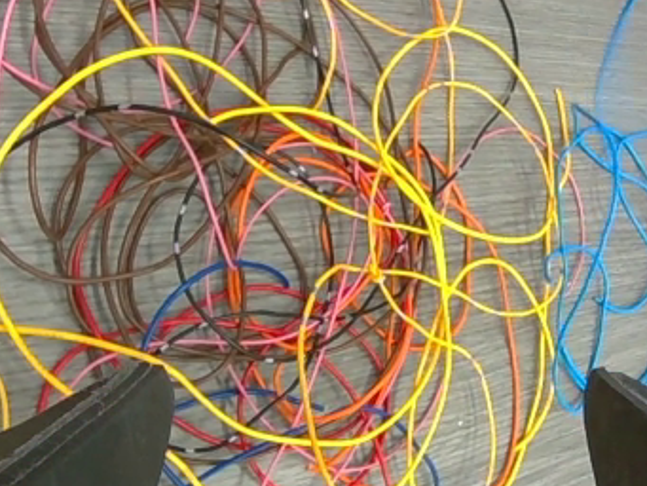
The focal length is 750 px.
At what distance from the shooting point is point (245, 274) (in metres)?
0.259

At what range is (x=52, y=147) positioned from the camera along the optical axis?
235mm

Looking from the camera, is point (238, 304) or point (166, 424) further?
point (238, 304)

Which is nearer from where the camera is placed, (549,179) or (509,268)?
(509,268)

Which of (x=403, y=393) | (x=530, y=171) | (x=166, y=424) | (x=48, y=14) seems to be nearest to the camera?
(x=166, y=424)

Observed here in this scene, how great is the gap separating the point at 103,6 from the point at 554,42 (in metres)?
0.222

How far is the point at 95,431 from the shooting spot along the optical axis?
4.46 inches

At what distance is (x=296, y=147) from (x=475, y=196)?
90mm

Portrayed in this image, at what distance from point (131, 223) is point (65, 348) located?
4.2cm

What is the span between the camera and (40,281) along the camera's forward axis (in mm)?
227

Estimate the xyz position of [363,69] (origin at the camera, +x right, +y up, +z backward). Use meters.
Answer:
(0.016, 0.068, -0.299)

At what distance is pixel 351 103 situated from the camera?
28.1cm

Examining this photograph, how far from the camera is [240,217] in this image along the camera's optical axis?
0.837 feet

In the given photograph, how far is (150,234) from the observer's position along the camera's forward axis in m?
0.246

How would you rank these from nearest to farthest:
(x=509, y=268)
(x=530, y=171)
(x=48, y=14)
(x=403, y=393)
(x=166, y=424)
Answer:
(x=166, y=424) < (x=48, y=14) < (x=403, y=393) < (x=509, y=268) < (x=530, y=171)

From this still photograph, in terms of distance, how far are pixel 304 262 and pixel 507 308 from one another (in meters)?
0.098

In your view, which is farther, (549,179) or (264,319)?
(549,179)

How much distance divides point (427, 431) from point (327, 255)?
78mm

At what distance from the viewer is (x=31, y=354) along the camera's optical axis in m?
0.209

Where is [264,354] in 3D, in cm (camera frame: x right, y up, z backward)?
(-1.9, -3.7, -24.8)

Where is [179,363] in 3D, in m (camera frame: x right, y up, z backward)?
(-0.046, -0.039, -0.242)

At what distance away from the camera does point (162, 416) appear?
14.8 cm

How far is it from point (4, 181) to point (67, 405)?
126 millimetres
